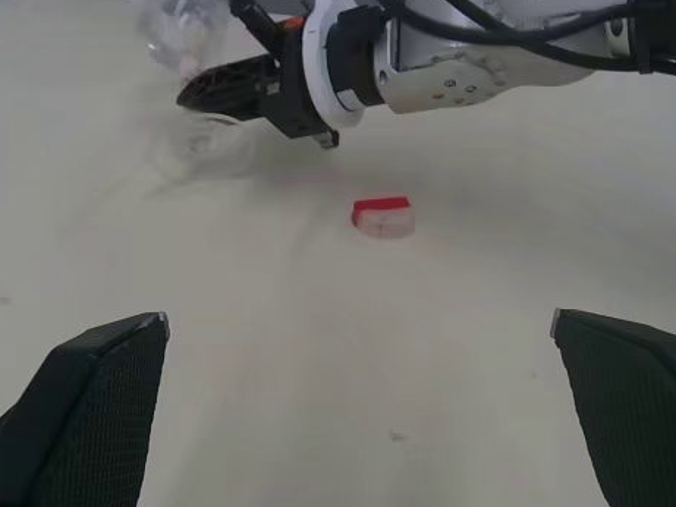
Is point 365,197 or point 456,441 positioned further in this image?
point 365,197

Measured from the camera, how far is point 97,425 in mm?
70

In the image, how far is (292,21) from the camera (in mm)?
334

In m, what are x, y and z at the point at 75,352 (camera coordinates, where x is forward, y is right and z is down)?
(0.075, -0.035, 0.013)

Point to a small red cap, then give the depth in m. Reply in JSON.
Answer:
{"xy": [380, 217], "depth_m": 0.347}

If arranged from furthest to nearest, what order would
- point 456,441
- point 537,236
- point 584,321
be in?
1. point 537,236
2. point 456,441
3. point 584,321

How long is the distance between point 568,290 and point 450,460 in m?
0.129

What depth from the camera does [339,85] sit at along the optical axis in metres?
0.318

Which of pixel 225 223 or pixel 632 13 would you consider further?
pixel 225 223

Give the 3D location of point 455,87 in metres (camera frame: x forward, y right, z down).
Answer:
(0.297, 0.059, -0.084)

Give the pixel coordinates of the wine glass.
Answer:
(176,8)

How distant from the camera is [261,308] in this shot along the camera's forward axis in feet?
0.961

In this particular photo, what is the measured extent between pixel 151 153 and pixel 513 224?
0.247m

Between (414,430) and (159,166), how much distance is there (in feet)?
0.829

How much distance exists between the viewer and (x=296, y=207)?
1.181ft

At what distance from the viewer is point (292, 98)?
0.329 m

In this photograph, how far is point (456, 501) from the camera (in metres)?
0.214

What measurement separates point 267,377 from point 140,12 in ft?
0.875

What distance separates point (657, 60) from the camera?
0.254 metres
